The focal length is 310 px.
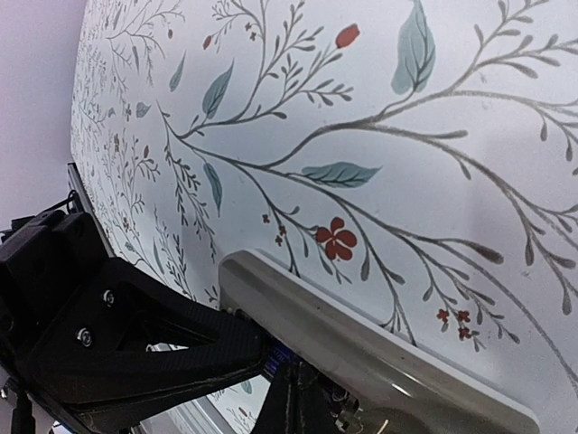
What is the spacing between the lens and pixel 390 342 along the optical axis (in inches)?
3.39

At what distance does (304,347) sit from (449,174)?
0.220ft

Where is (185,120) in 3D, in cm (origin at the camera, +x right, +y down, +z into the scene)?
(-5.7, -5.1, 15.7)

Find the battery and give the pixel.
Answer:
(276, 359)

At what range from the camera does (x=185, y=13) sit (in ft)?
0.479

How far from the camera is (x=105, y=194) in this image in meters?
0.307

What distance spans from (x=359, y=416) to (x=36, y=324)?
0.115 meters

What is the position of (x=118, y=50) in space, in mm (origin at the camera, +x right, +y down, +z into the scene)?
(-164, -157, 234)

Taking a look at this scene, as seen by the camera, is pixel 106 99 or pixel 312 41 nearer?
pixel 312 41

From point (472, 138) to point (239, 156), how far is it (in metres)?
0.092

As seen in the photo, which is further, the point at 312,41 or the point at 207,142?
the point at 207,142

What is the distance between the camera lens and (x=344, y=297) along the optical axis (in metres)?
0.103

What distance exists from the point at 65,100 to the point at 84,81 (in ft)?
0.591

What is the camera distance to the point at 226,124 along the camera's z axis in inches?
5.20

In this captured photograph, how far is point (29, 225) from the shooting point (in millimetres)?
98

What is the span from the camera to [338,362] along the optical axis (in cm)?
8.4

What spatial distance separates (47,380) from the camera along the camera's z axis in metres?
0.069

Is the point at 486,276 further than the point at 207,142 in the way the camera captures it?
No
